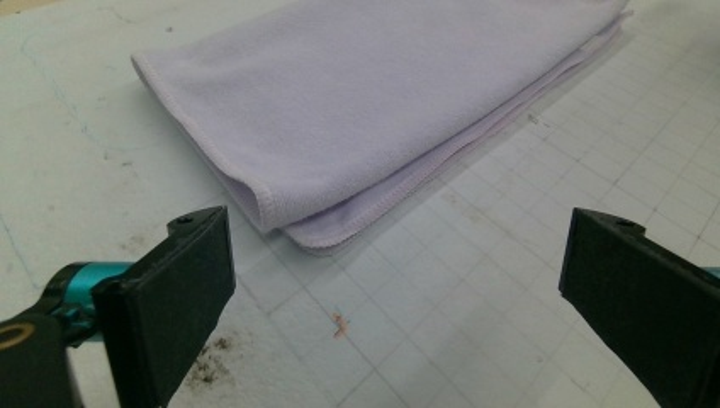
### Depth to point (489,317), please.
6.4 in

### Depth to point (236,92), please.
9.2 in

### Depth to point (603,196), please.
8.3 in

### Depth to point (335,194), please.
7.2 in

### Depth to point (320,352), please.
6.0 in

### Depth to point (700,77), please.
11.7 in

